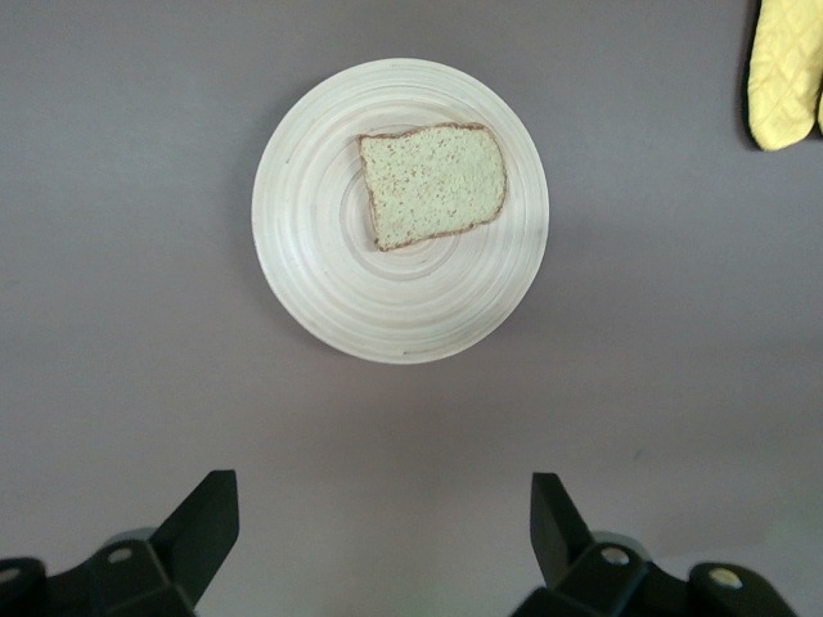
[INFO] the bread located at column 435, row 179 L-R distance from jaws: 3.0 cm right
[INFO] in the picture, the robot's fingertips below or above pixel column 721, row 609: above
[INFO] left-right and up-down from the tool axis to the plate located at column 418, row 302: 1.3 cm right, 4.0 cm up
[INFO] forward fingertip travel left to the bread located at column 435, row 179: 36.2 cm
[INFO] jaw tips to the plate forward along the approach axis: 39.4 cm
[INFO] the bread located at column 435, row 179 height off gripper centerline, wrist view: 16.9 cm up
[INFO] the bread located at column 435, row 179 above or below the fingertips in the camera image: above
